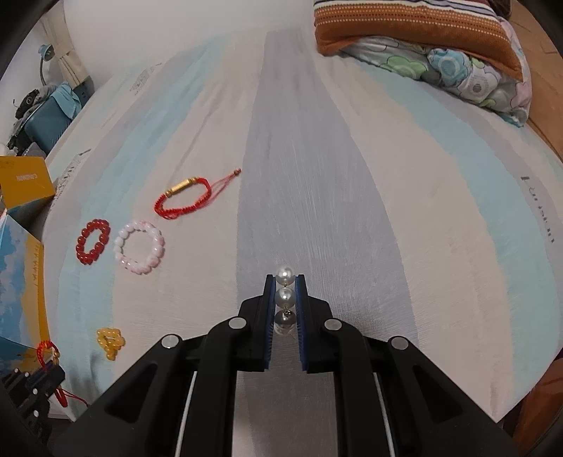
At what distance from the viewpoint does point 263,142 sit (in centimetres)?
27.5

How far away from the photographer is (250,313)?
3.32 inches

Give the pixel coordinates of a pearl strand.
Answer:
(285, 297)

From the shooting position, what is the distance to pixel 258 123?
0.306 metres

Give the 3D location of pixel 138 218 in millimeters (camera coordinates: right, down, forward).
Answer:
(-184, -13, 222)

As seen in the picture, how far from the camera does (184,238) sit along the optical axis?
203mm

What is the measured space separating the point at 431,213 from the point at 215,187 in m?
0.246

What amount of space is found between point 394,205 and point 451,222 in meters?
0.076

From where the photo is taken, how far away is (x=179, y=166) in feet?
0.869

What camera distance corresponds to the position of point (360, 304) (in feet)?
0.535

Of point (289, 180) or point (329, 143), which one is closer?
point (289, 180)

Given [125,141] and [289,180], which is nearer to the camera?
[289,180]

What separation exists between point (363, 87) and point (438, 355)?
0.501m

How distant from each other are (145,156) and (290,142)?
24.7 centimetres

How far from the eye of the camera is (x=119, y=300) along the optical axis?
0.560 feet

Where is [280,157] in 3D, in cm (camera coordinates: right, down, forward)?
(-0.9, -8.8, 25.6)

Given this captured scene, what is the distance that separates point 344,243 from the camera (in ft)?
0.629

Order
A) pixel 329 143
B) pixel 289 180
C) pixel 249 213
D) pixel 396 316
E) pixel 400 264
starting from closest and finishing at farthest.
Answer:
pixel 396 316
pixel 400 264
pixel 249 213
pixel 289 180
pixel 329 143
